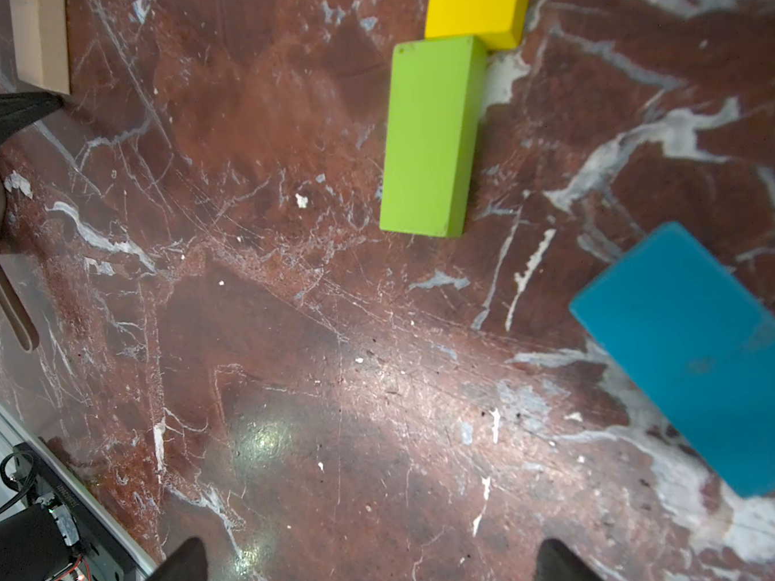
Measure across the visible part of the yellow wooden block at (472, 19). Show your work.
Actual size ≈ 2.6 cm
Edges: (427, 19), (524, 19)
Size in the image = 524 − 427 = 97 px
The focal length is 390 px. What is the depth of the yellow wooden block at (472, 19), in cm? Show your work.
Distance from the camera = focal length × actual size ÷ size in the image = 390 × 2.6 ÷ 97 = 10.5 cm
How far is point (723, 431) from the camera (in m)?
0.096
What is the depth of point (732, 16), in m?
0.087
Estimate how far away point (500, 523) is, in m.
0.145
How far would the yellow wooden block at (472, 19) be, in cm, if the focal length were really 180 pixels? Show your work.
Distance from the camera = focal length × actual size ÷ size in the image = 180 × 2.6 ÷ 97 = 4.8 cm
